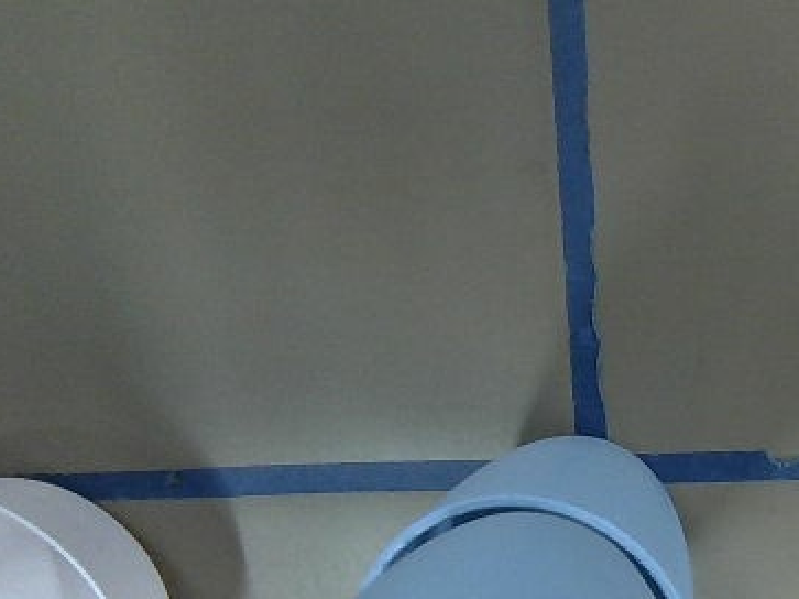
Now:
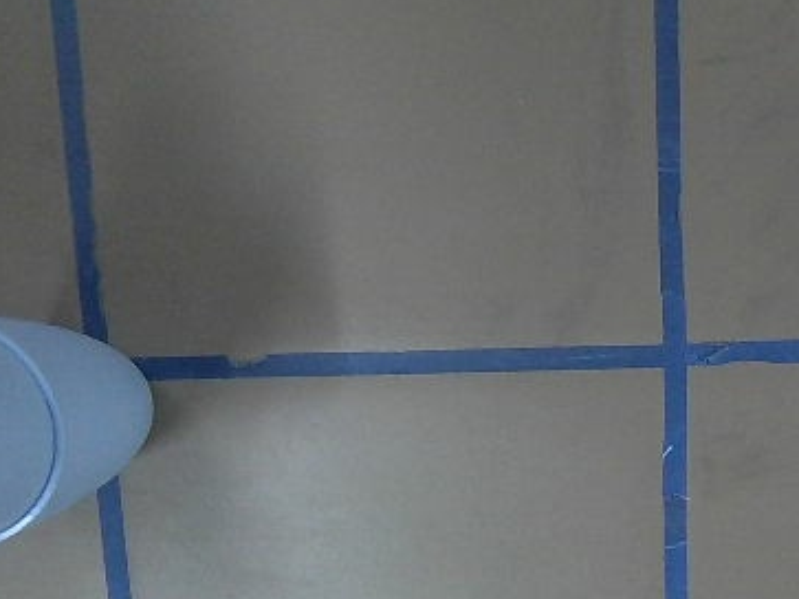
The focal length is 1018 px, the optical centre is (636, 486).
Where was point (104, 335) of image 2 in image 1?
[603, 426]
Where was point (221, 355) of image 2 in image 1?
[759, 450]
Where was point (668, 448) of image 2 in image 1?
out of view
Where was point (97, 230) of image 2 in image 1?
[600, 283]
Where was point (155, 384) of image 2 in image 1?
[671, 487]
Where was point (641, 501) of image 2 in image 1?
out of view
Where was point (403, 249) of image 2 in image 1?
out of view
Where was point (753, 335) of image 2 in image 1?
out of view
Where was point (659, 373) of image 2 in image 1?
out of view
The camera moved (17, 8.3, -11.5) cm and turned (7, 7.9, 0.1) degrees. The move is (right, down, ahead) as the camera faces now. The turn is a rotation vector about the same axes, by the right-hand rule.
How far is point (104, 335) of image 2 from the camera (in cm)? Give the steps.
Match in image 1: (603, 426)
Lens distortion: small
Without the rotation = (603, 426) rotated by (-7, -7.9, -0.1) degrees = (461, 551)
Shift in x = 461 - 104 = 357 px
Pixels from centre = 461 - 636 = -175 px
Depth = (focal length * move right - pixels from centre * move ahead) / shift = (1018 * 17 - (-175) * (-11.5)) / 357 = (17306 - 2012.5) / 357 = 15293.5 / 357 = 42.8 cm
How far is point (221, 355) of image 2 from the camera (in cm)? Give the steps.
Match in image 1: (759, 450)
Lens distortion: small
Without the rotation = (759, 450) rotated by (-7, -7.9, -0.1) degrees = (618, 575)
Shift in x = 618 - 221 = 397 px
Pixels from centre = 618 - 636 = -18 px
Depth = (focal length * move right - pixels from centre * move ahead) / shift = (1018 * 17 - (-18) * (-11.5)) / 397 = (17306 - 207) / 397 = 17099 / 397 = 43.1 cm
